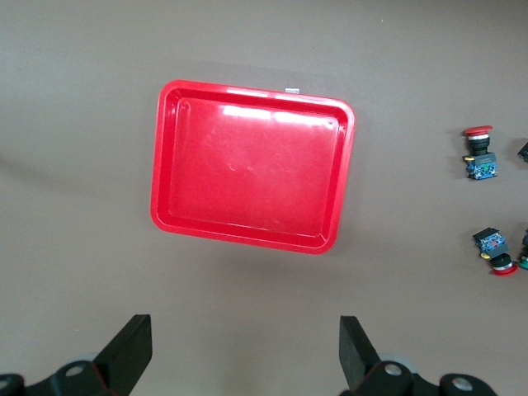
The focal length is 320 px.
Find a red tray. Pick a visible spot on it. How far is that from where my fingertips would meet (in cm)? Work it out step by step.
Where the fingertips would meet: pixel (246, 322), depth ≈ 16.4 cm
Red tray: pixel (252, 161), depth ≈ 57.0 cm
Forward = object depth - fingertip depth = 57.0 - 16.4 = 40.6 cm
Right of the fingertips ≈ -1.6 cm
Down from the fingertips ≈ -13.4 cm
Total distance = sqrt(forward^2 + right^2 + down^2) = sqrt(40.6^2 + (-1.6)^2 + (-13.4)^2) = 42.8 cm
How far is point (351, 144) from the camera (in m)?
0.53
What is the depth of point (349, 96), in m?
0.54
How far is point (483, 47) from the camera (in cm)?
50.8
